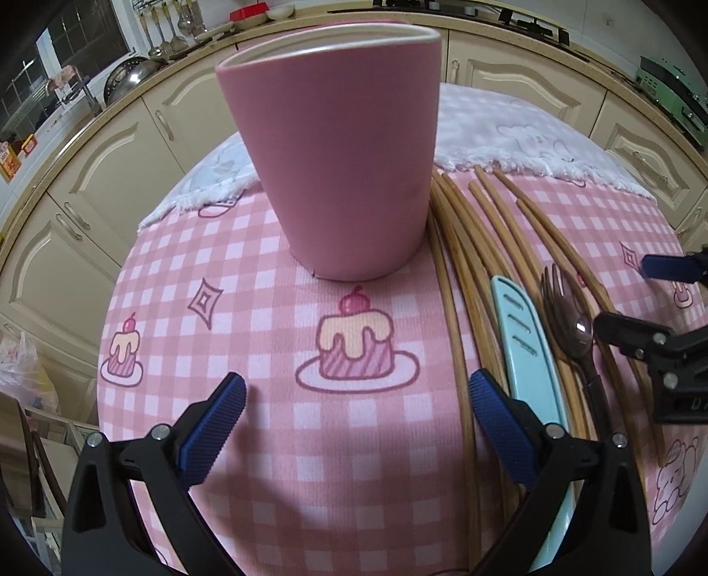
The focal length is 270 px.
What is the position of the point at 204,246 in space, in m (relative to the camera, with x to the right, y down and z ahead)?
(-0.105, -0.035, 0.164)

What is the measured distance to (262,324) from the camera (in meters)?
0.13

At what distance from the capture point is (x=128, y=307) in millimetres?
148

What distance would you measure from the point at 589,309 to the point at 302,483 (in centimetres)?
17.6

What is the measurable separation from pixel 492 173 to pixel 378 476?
208 mm

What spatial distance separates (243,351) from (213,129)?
1.11 metres

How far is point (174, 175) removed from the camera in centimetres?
78.6

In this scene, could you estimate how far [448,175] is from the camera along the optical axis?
173 mm

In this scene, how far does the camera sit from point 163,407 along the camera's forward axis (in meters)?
0.12

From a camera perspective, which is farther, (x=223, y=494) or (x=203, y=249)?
(x=203, y=249)

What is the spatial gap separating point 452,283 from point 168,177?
107.6 centimetres

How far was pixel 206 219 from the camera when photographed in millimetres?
176

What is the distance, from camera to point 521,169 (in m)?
0.17

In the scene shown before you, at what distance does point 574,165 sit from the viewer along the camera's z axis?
17.1cm

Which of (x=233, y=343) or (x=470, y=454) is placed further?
(x=233, y=343)

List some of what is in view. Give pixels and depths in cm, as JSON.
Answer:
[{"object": "pink cup", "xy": [341, 160], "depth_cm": 7.6}, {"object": "pink checked tablecloth", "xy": [275, 355], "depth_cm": 12.6}]

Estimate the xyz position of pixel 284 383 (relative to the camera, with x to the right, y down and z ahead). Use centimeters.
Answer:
(-3.4, 4.0, 11.9)
